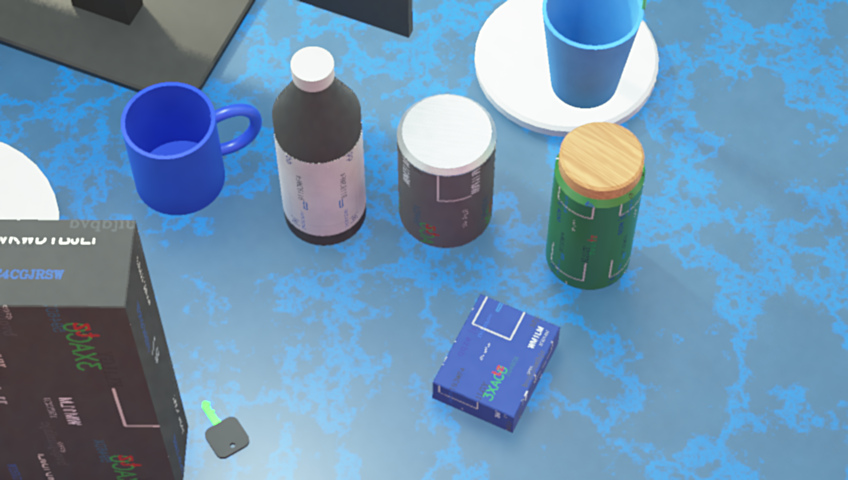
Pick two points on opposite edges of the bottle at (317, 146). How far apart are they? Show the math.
Physical span ≈ 6.3 cm
Opposite edges: (276, 149), (362, 143)
Span in the image = √((362 − 276)² + (149 − 143)²) = 86 px
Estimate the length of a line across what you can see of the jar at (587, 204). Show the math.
Physical span ≈ 6.3 cm
Opposite edges: (551, 201), (638, 210)
Span in the image = √((638 − 551)² + (210 − 201)²) = 87 px
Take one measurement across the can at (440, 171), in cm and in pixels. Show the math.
Physical span ≈ 7.2 cm
Opposite edges: (398, 171), (494, 171)
Span in the image = 494 − 398 = 96 px
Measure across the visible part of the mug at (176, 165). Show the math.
Physical span ≈ 10.1 cm
Opposite edges: (161, 212), (201, 92)
Span in the image = √((201 − 161)² + (212 − 92)²) = 126 px
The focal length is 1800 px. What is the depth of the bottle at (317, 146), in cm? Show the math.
Depth = focal length × physical span / span in the image = 1800 × 6.3 / 86 = 131.9 cm
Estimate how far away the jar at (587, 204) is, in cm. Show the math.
Depth = focal length × physical span / span in the image = 1800 × 6.3 / 87 = 130.3 cm
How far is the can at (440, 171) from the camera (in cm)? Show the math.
Depth = focal length × physical span / span in the image = 1800 × 7.2 / 96 = 135.0 cm
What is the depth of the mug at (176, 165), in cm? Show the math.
Depth = focal length × physical span / span in the image = 1800 × 10.1 / 126 = 144.3 cm
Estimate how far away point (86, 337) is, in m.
1.083
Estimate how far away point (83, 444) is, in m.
1.211
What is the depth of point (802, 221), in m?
1.418
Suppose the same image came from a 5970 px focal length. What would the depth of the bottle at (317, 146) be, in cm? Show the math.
Depth = focal length × physical span / span in the image = 5970 × 6.3 / 86 = 437.3 cm
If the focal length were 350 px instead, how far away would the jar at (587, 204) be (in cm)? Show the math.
Depth = focal length × physical span / span in the image = 350 × 6.3 / 87 = 25.3 cm
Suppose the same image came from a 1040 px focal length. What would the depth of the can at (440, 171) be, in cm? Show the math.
Depth = focal length × physical span / span in the image = 1040 × 7.2 / 96 = 78.0 cm
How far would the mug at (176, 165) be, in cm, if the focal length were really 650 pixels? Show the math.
Depth = focal length × physical span / span in the image = 650 × 10.1 / 126 = 52.1 cm
